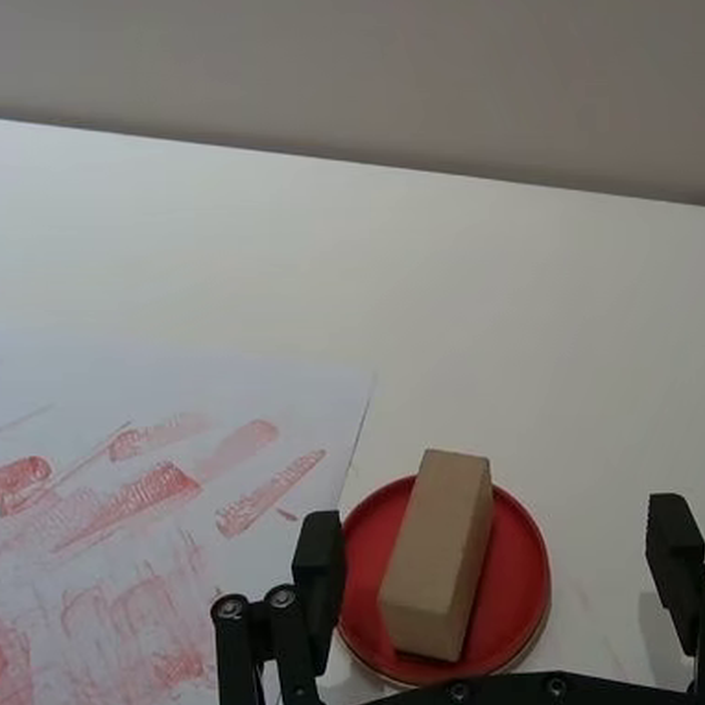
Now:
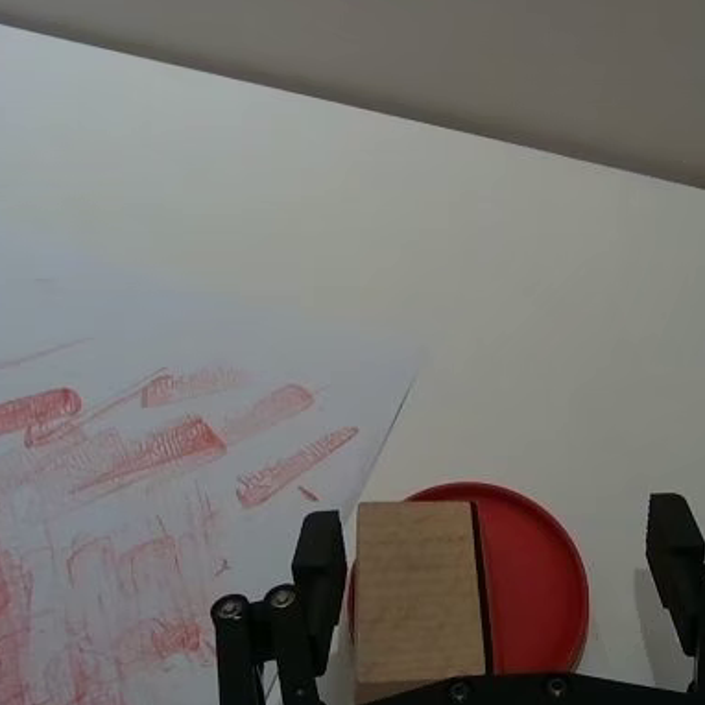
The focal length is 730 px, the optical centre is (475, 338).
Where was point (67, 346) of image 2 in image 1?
[28, 416]
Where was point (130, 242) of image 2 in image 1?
[76, 311]
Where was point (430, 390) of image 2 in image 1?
[387, 405]
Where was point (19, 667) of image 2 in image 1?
out of view
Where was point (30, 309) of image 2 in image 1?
out of view
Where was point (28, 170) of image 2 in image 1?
out of view
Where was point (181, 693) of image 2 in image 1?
out of view
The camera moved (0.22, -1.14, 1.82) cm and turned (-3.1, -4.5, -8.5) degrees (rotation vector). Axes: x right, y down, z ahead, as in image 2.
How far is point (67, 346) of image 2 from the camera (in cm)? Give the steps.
In image 1: (28, 416)
Lens distortion: small
Corrected for the turn = (28, 416) rotated by (3.1, 4.5, 8.5) degrees = (101, 314)
Parallax in x = 101 - 67 = 34 px
Pixels from centre = 101 - 475 = -374 px
Depth = (focal length × move right - pixels from centre × move ahead) / parallax = (730 × 0.22 - (-374) × 1.82) / 34 = (160.6 - (-680.68)) / 34 = 841.28 / 34 = 24.7 cm
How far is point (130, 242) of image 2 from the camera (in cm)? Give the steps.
In image 1: (76, 311)
Lens distortion: small
Corrected for the turn = (76, 311) rotated by (3.1, 4.5, 8.5) degrees = (156, 221)
Parallax in x = 156 - 130 = 26 px
Pixels from centre = 156 - 475 = -319 px
Depth = (focal length × move right - pixels from centre × move ahead) / parallax = (730 × 0.22 - (-319) × 1.82) / 26 = (160.6 - (-580.58)) / 26 = 741.18 / 26 = 28.5 cm
